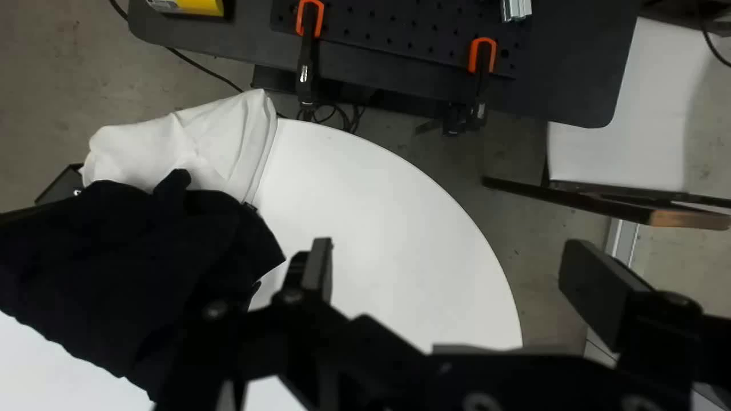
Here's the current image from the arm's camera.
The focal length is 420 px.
closer one (the point at (x=177, y=195), the chair near (x=623, y=209)): point at (x=177, y=195)
the point at (x=229, y=205) distance from viewpoint (meters): 0.591
the point at (x=108, y=147) distance from viewpoint (meters): 0.618
